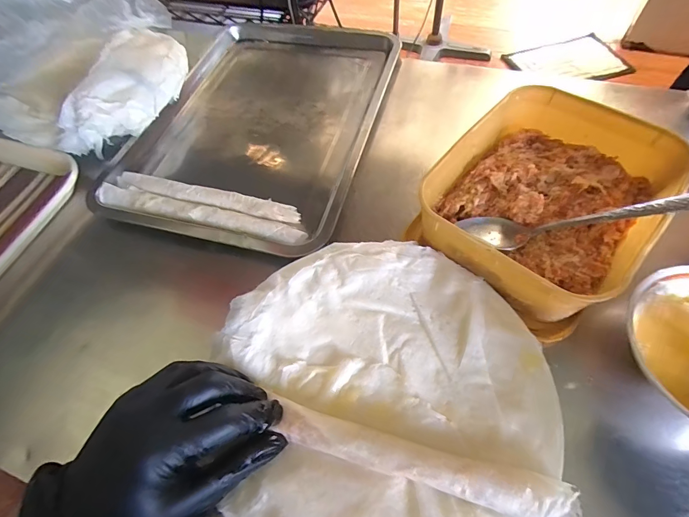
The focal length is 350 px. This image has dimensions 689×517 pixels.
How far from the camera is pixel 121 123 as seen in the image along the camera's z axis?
420mm

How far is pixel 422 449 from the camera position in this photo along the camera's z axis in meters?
0.225

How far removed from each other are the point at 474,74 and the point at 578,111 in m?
0.187

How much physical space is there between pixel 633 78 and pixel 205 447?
7.188 feet

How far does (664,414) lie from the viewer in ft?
0.835

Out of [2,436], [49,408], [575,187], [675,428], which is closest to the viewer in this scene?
[675,428]

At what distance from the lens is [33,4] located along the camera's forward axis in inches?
20.21

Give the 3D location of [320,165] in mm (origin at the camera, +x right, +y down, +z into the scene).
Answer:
(-28, -111, 415)

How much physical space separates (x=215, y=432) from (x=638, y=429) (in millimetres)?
300

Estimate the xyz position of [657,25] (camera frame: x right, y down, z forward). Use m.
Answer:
(1.431, -1.066, 1.579)

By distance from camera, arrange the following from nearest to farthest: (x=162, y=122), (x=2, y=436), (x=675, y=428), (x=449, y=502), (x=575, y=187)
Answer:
(x=449, y=502) < (x=675, y=428) < (x=575, y=187) < (x=162, y=122) < (x=2, y=436)

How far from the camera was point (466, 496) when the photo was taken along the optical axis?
0.207 meters

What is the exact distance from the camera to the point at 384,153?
40.8 centimetres

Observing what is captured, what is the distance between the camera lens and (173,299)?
2.272 ft

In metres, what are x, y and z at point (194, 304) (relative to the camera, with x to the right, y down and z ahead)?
(-0.313, 0.096, 0.730)

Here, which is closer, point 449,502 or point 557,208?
point 449,502

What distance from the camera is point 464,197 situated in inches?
12.46

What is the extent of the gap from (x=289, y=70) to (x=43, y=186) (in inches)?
13.77

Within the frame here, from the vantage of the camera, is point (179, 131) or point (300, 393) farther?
point (179, 131)

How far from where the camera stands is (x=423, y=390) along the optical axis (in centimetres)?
25.5

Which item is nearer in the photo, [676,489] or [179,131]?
[676,489]

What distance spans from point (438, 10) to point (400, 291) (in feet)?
5.861

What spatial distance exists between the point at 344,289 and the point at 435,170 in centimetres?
12.7
